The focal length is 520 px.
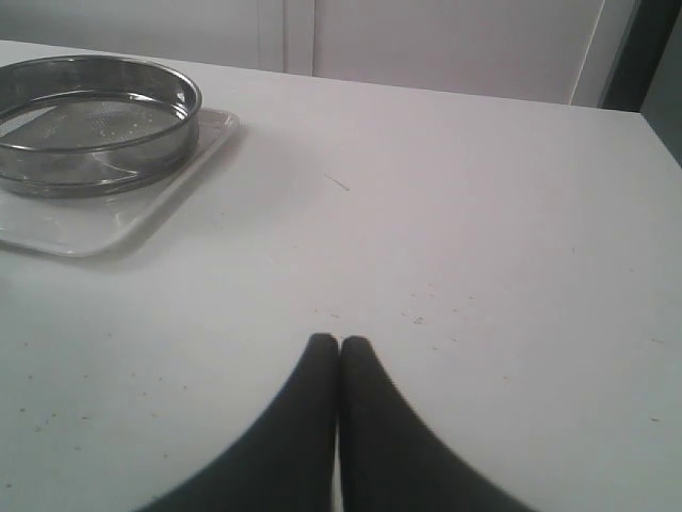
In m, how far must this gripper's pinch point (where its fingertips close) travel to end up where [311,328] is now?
0.221

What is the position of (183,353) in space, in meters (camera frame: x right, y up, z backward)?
(-0.093, -0.071, -0.317)

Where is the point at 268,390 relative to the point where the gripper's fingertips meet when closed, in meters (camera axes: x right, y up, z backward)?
(-0.040, -0.057, -0.178)

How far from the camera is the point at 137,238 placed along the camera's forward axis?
1.335 ft

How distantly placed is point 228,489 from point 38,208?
1.430 feet

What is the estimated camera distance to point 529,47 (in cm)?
103.5

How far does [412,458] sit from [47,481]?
0.811ft

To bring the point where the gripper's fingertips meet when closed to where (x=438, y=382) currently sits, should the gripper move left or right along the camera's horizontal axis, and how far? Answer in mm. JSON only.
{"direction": "right", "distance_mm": 59}

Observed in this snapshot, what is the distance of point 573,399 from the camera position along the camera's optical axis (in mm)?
305

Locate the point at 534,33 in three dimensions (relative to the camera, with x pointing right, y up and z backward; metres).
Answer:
(0.375, 0.386, -1.019)

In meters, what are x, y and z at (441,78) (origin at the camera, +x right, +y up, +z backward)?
(0.212, 0.323, -1.093)

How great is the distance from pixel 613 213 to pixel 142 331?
401 millimetres

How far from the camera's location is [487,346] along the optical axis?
0.335 metres

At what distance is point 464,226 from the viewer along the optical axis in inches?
17.46

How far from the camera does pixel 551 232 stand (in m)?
0.445

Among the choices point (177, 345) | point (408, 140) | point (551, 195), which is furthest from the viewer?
point (408, 140)

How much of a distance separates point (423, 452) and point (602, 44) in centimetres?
113.6

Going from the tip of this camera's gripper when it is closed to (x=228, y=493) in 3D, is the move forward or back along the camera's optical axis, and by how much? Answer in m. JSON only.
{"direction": "back", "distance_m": 0.060}

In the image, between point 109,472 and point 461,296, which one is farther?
point 461,296

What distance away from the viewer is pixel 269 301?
35.7cm

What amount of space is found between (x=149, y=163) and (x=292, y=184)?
125mm

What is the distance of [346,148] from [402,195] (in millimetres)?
101

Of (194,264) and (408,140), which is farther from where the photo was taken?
(408,140)

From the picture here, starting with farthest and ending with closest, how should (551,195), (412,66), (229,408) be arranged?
1. (412,66)
2. (551,195)
3. (229,408)

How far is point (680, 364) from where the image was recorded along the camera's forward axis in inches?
13.06

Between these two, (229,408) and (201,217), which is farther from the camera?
(201,217)

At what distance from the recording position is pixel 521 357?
12.94 inches
